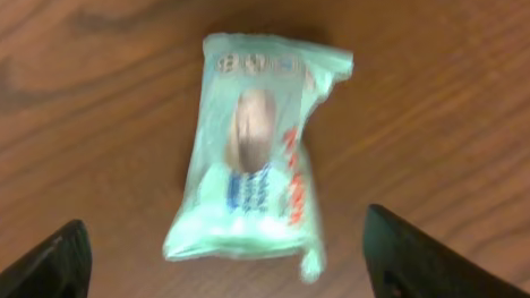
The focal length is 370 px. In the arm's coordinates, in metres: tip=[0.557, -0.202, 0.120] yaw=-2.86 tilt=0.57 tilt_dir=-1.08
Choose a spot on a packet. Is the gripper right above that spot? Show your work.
Packet: pixel (246, 218)
Where the gripper would land: (239, 207)
Gap right in the image ≈ 0.003 m
Gap up in the image ≈ -0.005 m
Image right, in the arm's axes = (cos(yaw), sin(yaw)) = (cos(-2.86), sin(-2.86)) = (-0.961, -0.278)
Image up, in the arm's axes = (-sin(yaw), cos(yaw)) = (0.278, -0.961)
Move = gap right × image right + gap up × image up = 0.003 × (-0.961, -0.278) + (-0.005) × (0.278, -0.961) = (-0.004, 0.004) m
Target = tip + move = (0.557, -0.202) + (-0.004, 0.004) = (0.553, -0.198) m
Length of the move = √((-0.004)² + 0.004²) = 0.006 m
Lined up (within 0.02 m)? 0.006 < 0.02, so yes
